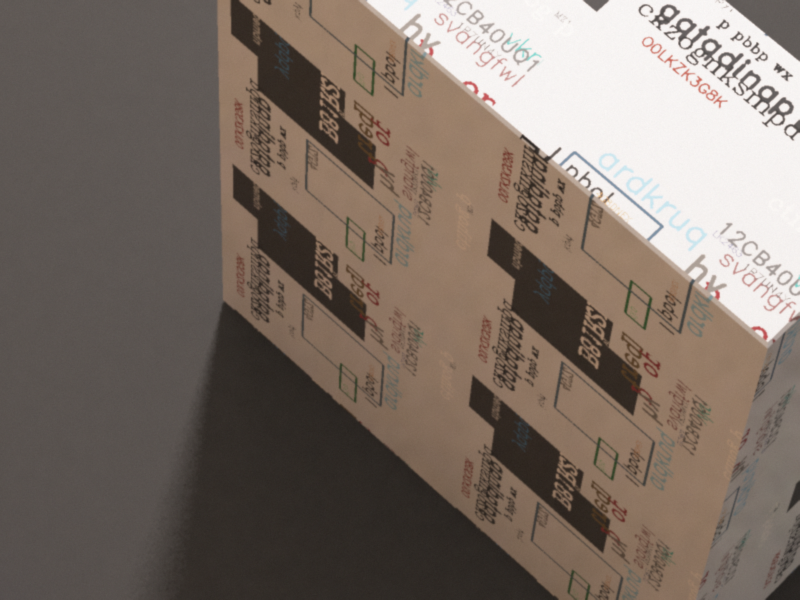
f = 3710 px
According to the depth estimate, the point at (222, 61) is 35.2 in from the camera.
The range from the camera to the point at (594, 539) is 36.5 in.
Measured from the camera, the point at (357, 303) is 36.9 in away.
